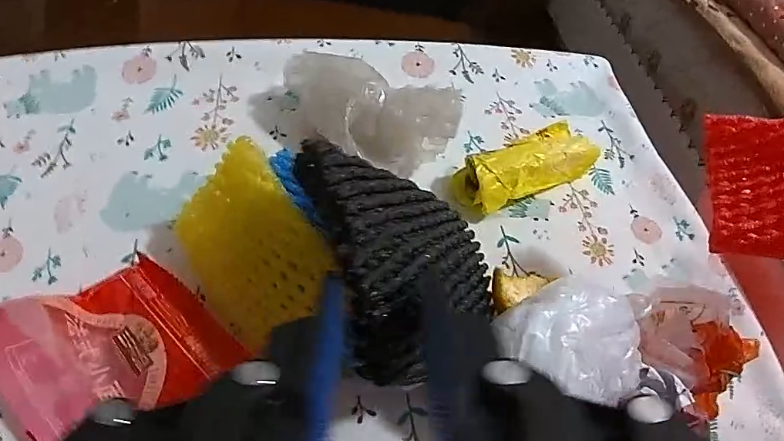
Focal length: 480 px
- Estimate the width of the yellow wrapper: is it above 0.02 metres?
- yes
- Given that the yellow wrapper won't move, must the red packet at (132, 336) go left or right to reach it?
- right
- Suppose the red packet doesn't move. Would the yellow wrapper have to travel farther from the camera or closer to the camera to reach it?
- closer
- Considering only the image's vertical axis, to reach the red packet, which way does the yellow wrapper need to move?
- down
